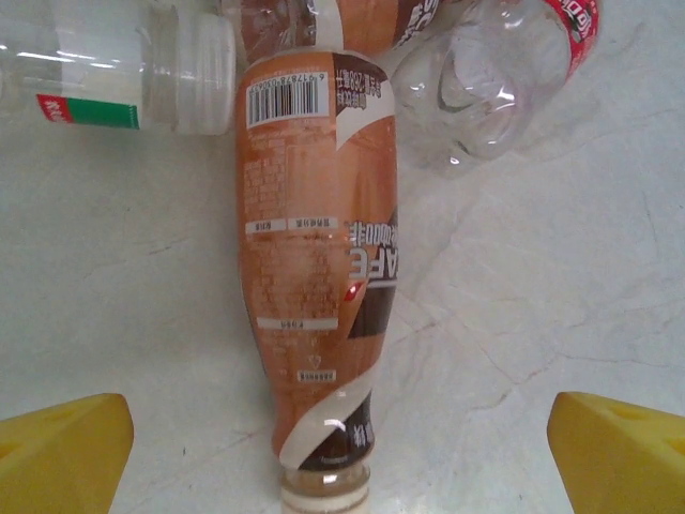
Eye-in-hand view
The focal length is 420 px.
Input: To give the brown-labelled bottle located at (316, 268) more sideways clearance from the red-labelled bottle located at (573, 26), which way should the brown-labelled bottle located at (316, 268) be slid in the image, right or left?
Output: Left.
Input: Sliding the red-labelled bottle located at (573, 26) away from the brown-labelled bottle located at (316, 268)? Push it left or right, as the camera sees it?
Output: Right.
